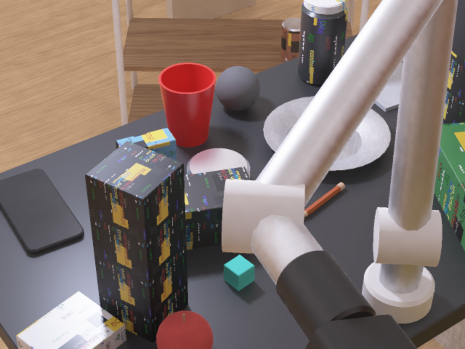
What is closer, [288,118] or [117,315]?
[117,315]

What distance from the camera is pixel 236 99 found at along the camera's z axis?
1367 mm

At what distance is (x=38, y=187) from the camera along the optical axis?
4.094 feet

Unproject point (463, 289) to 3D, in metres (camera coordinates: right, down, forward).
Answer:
(0.277, 0.137, 1.117)

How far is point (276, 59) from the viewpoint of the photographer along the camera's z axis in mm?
2646

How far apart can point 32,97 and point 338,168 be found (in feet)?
6.106

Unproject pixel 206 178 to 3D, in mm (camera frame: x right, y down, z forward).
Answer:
(-33, 5, 1180)

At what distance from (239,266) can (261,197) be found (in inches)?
13.52

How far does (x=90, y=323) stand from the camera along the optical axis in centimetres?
103.2

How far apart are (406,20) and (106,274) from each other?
423 millimetres

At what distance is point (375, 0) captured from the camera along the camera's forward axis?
11.361 feet

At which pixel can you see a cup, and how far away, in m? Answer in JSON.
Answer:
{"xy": [187, 106], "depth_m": 1.280}

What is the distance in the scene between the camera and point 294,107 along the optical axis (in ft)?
4.557

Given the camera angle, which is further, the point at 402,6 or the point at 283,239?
the point at 402,6

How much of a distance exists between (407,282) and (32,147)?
6.133 feet

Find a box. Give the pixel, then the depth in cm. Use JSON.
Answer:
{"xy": [139, 236], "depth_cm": 95.2}

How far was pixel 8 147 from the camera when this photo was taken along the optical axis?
107.69 inches

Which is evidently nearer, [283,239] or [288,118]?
[283,239]

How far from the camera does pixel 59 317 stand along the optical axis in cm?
104.0
